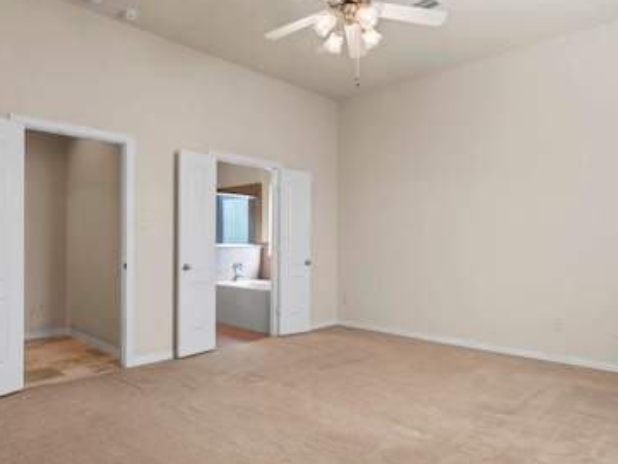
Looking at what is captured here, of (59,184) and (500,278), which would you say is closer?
(500,278)

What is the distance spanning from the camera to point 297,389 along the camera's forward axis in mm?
3694

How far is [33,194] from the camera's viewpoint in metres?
5.79

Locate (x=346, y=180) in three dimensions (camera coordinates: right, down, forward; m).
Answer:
(0.53, -0.70, 6.52)

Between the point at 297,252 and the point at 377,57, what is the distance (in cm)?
247

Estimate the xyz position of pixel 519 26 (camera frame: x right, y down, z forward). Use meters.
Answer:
(1.94, -1.89, 4.36)

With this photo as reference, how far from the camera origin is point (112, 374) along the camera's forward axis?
411 cm

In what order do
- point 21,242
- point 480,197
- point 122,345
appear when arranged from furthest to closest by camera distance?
point 480,197
point 122,345
point 21,242

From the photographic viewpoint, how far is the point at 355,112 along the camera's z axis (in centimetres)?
644

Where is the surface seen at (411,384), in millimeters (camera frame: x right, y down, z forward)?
(848, 1256, 3826)

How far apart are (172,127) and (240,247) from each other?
11.2ft

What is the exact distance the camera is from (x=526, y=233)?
4804 mm

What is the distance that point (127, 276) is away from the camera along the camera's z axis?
14.2 ft

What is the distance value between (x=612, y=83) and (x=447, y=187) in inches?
72.5

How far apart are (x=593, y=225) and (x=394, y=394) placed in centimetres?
252

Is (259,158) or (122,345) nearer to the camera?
(122,345)

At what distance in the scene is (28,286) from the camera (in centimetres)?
566

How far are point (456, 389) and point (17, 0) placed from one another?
4.58 m

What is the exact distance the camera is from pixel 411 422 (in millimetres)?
3015

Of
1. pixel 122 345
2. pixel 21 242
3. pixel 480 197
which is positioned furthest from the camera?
pixel 480 197

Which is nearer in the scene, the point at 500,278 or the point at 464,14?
the point at 464,14

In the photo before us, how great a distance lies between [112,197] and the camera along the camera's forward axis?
16.7 feet

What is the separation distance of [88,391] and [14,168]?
1.77 meters
